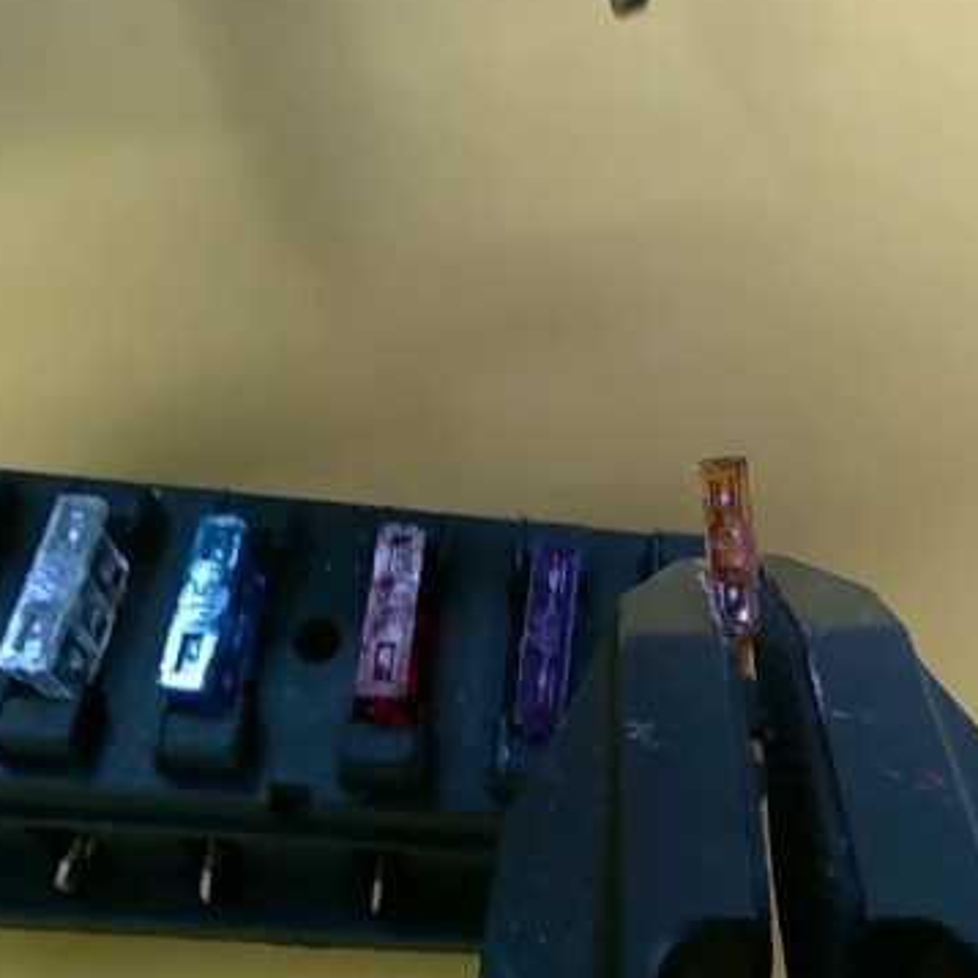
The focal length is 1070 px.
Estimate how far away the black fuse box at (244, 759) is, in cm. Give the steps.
True size ~ 4.6 cm
Edges: (228, 936), (269, 498)
Apparent size = sqrt((269 - 228)**2 + (936 - 498)**2) = 440 px
Distance = focal length * true size / apparent size = 1070 * 4.6 / 440 = 11.2 cm
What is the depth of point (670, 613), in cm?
8.4
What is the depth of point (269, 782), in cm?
10.1
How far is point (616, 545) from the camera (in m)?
0.123
